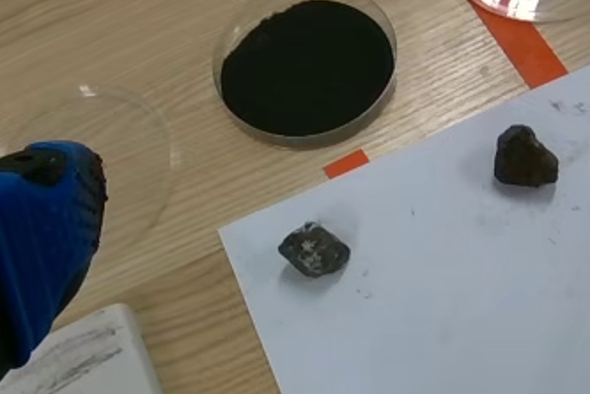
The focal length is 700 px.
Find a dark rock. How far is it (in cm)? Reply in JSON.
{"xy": [521, 164], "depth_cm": 28.8}
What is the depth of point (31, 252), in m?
0.093
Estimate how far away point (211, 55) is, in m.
0.351
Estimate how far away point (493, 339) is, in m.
0.274
